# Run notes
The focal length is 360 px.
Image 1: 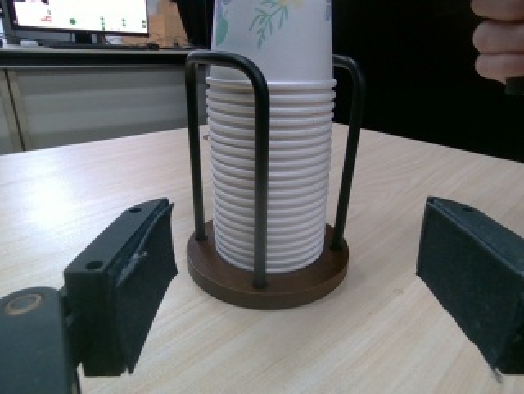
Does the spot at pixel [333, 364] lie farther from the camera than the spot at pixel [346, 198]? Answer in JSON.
{"answer": false}
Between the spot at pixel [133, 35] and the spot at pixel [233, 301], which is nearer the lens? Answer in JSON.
{"answer": "spot at pixel [233, 301]"}
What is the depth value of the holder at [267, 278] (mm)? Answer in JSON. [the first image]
{"answer_mm": 205}
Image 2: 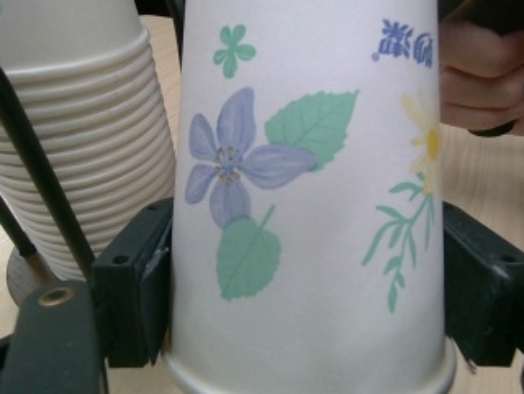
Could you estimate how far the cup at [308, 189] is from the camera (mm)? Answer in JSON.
{"answer_mm": 52}
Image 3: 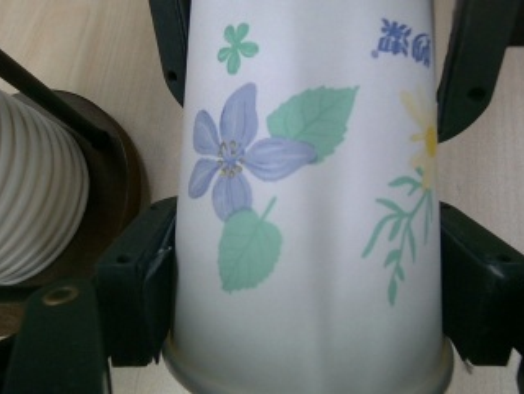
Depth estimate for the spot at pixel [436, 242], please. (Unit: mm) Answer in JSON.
{"answer_mm": 63}
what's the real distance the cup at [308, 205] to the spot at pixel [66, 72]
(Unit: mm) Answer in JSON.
{"answer_mm": 179}
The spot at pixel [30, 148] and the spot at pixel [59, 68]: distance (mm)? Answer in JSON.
{"answer_mm": 86}
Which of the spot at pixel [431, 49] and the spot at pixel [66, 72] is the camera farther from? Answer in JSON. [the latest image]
{"answer": "spot at pixel [66, 72]"}
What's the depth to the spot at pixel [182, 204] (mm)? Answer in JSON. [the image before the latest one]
{"answer_mm": 64}
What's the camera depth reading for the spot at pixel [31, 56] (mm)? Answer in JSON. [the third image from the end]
{"answer_mm": 1323}
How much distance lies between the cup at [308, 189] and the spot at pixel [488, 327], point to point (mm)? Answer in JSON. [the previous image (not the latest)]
{"answer_mm": 41}
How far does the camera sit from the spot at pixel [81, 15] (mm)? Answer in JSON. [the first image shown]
{"answer_mm": 1647}
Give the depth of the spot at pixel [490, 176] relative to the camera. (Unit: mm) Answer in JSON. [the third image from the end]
{"answer_mm": 422}
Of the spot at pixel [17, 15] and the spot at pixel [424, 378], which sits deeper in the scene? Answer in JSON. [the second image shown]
{"answer": "spot at pixel [17, 15]"}
